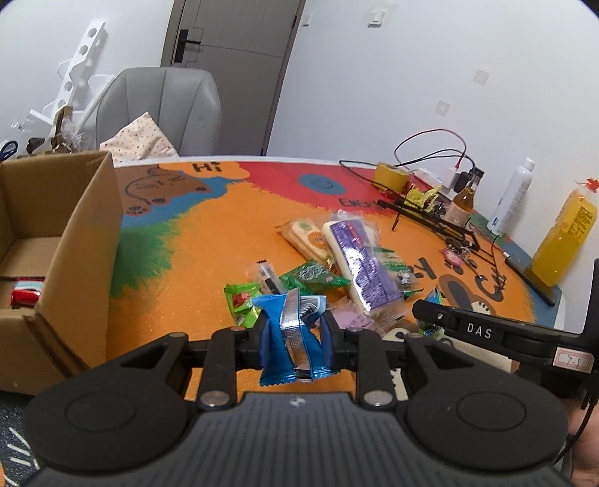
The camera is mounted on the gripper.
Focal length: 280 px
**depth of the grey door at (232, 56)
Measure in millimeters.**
1548 millimeters

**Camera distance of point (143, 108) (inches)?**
33.0 inches

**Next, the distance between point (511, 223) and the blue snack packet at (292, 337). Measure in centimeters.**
88.1 centimeters

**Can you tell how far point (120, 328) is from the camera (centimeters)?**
19.6 centimeters

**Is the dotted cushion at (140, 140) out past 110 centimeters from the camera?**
No

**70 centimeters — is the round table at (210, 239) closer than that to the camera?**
Yes

